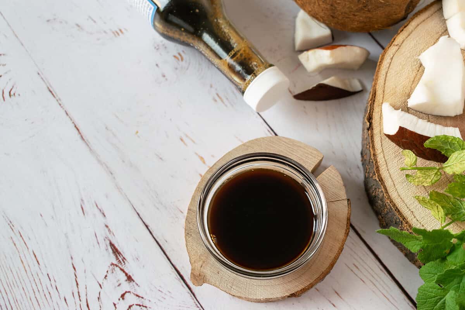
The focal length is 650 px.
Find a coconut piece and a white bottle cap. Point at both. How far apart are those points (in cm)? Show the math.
Coconut piece: at (413, 132), depth ≈ 37.3 cm
White bottle cap: at (266, 89), depth ≈ 40.8 cm
Difference in the image plane ≈ 8.7 cm
Depth difference = 40.8 - 37.3 = 3.5 cm
Distance = √(difference in the image plane² + depth difference²) = √(8.7² + 3.5²) = 9.4 cm
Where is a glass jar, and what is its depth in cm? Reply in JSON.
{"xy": [279, 167], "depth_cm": 40.0}
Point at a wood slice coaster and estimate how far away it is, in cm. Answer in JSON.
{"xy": [297, 277], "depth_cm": 38.7}
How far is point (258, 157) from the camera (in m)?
0.39
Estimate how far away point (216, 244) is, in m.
0.39
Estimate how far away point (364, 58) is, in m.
0.44
